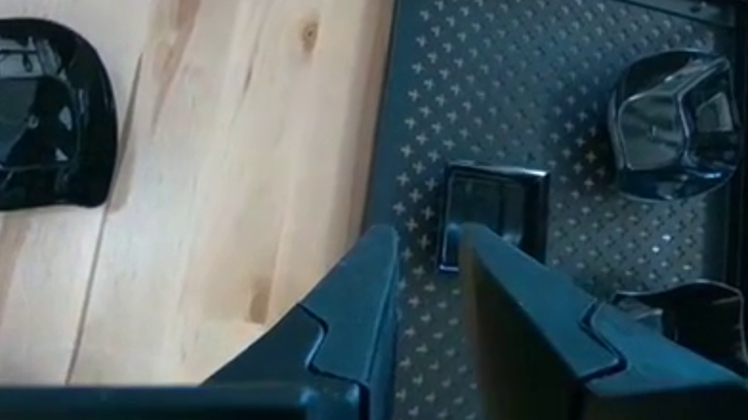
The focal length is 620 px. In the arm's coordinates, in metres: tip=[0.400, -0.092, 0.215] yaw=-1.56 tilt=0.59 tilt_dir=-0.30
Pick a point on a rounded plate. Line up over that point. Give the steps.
Rounded plate: pixel (672, 123)
Going straight down, the gripper lands at: (318, 271)
Gap right in the image ≈ 0.203 m
Gap up in the image ≈ 0.087 m
Image right, in the arm's axes = (cos(yaw), sin(yaw)) = (cos(-1.56), sin(-1.56)) = (0.011, -1.000)
Image up, in the arm's axes = (-sin(yaw), cos(yaw)) = (1.000, 0.011)
Move = gap right × image right + gap up × image up = 0.203 × (0.011, -1.000) + 0.087 × (1.000, 0.011) = (0.089, -0.202) m
Target = tip + move = (0.400, -0.092) + (0.089, -0.202) = (0.489, -0.294) m
Distance to move = √(0.089² + (-0.202)²) = 0.221 m
Lined up before the move (within 0.02 m)? 0.221 ≥ 0.02, so no
